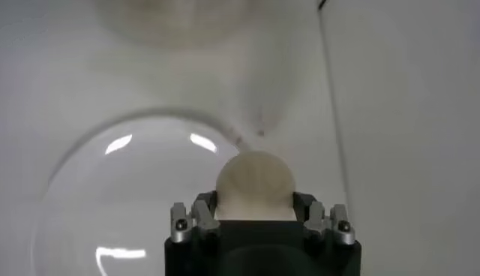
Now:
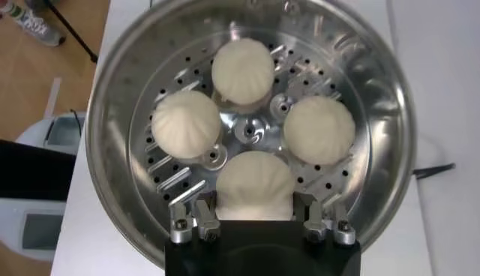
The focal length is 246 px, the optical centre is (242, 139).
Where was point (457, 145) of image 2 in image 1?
out of view
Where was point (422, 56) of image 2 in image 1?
out of view
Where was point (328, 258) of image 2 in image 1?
on the gripper
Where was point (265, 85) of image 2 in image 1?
out of view
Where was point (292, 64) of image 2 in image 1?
out of view
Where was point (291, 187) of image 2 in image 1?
moved
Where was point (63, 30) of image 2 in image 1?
out of view
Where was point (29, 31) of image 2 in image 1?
out of view
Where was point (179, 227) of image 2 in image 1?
on the gripper
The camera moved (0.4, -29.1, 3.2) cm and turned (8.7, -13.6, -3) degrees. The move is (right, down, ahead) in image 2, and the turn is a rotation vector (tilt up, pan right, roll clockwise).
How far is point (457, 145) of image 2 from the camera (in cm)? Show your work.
Same point in image 1: out of view, so can't triangulate
Depth ≈ 43.5 cm
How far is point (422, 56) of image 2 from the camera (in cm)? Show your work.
Same point in image 1: out of view, so can't triangulate
Depth ≈ 47.6 cm
